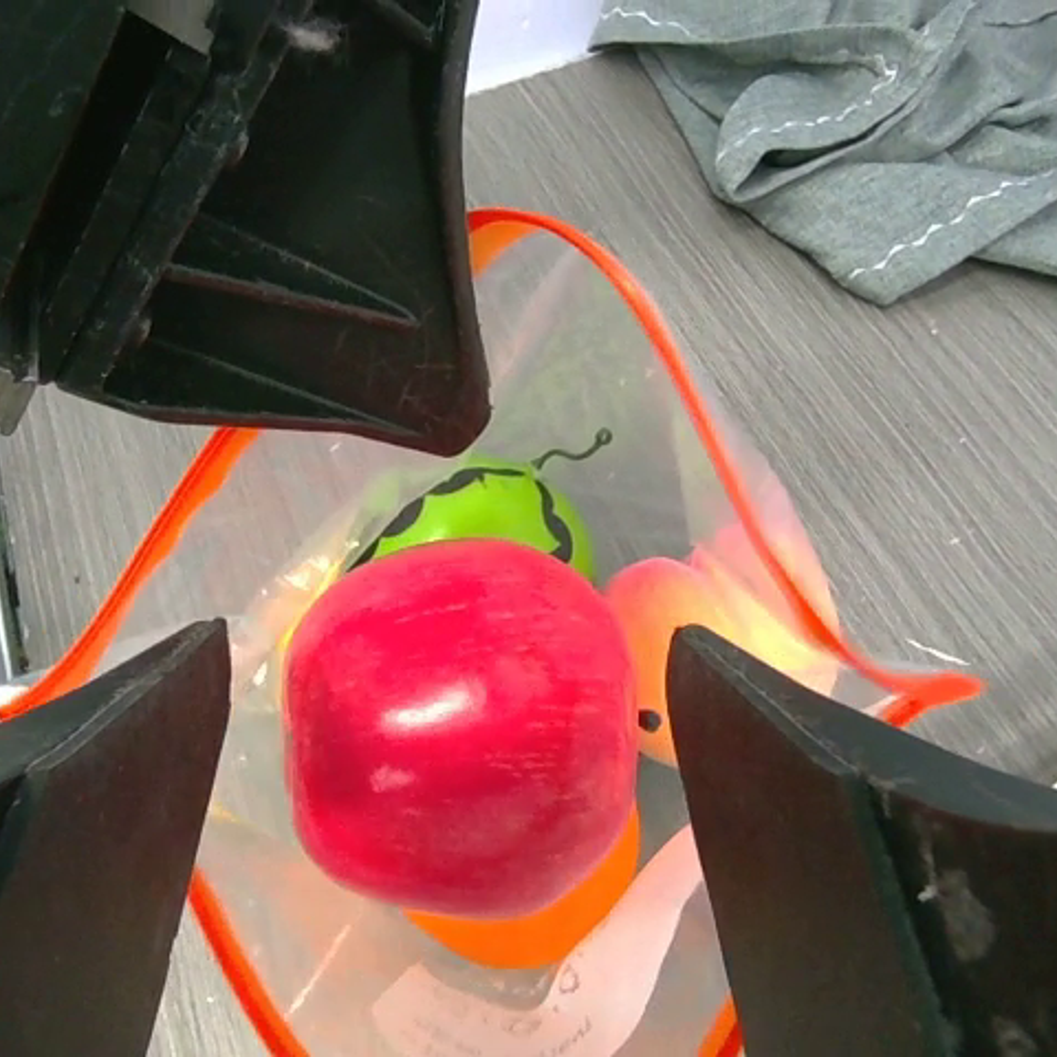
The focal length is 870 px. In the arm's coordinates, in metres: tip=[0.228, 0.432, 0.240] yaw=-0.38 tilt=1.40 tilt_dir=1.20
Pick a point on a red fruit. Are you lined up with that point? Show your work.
Red fruit: at (461, 681)
Where the gripper would land if it went straight down: (448, 661)
Offset right in the picture ≈ 0.002 m
Offset up in the picture ≈ -0.003 m
Picture right, in the arm's axes = (cos(yaw), sin(yaw)) = (cos(-0.38), sin(-0.38)) = (0.929, -0.371)
Picture up, in the arm's axes = (-sin(yaw), cos(yaw)) = (0.371, 0.929)
Move = offset right * picture right + offset up * picture up = 0.002 * (0.929, -0.371) + (-0.003) * (0.371, 0.929) = (0.001, -0.004) m
Goal = tip + move = (0.228, 0.432) + (0.001, -0.004) = (0.229, 0.428) m
Distance to move = sqrt(0.001^2 + (-0.004)^2) = 0.004 m
Lined up (within 0.02 m)? 0.004 < 0.02, so yes
